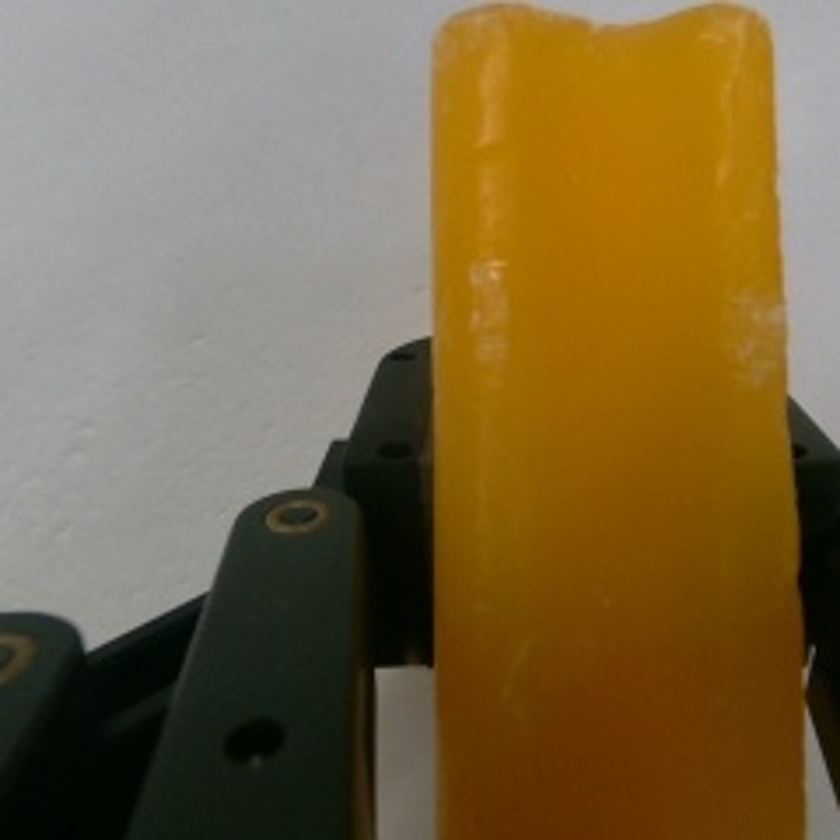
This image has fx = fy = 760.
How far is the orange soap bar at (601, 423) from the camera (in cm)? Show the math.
Real span ≈ 3.3 cm
Edges: (435, 426), (781, 420)
Span in pixels = √((781 − 435)² + (426 − 420)²) = 346 px
Depth = focal length × real span / span in pixels = 760 × 3.3 / 346 = 7.2 cm
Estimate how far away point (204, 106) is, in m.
0.133
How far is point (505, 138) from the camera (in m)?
0.070
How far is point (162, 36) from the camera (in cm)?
13.5
